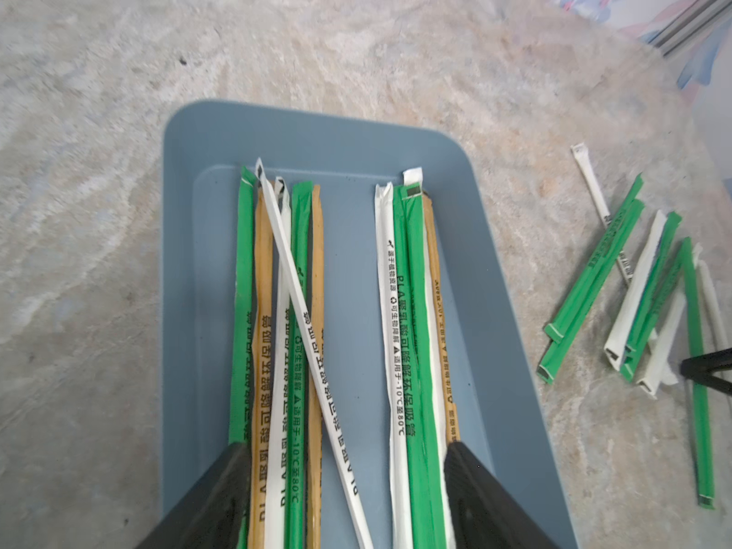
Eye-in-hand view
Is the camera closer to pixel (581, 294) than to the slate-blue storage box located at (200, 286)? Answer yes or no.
no
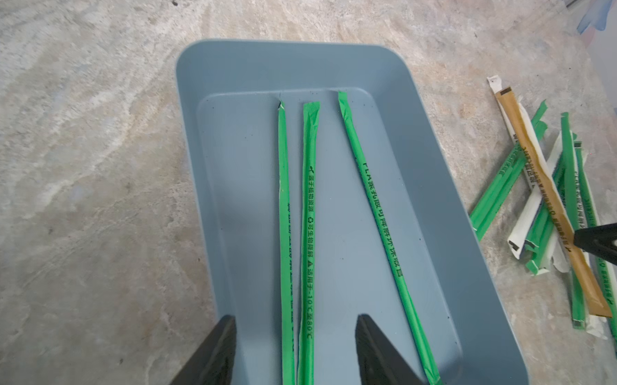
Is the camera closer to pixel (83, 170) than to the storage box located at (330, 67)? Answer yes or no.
yes
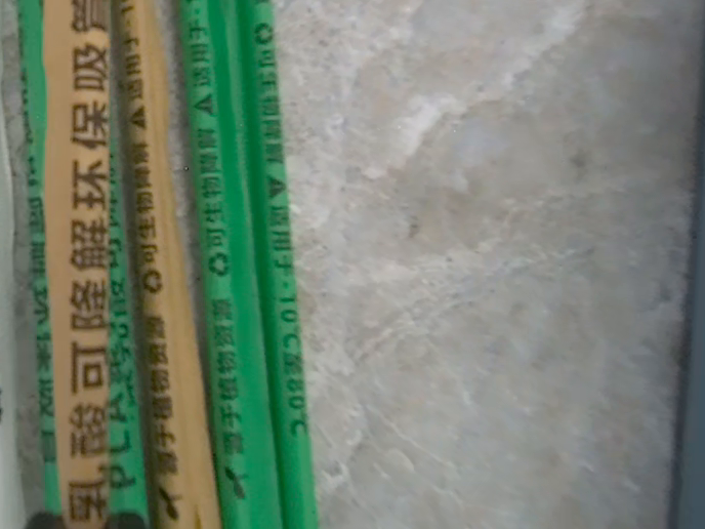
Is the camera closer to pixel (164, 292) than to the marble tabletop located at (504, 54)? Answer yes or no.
yes
